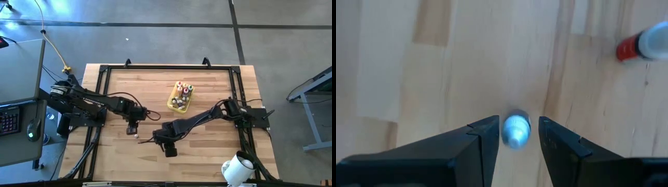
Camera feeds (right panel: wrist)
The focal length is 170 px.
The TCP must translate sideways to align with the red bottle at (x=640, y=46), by 65 millimeters to the right.
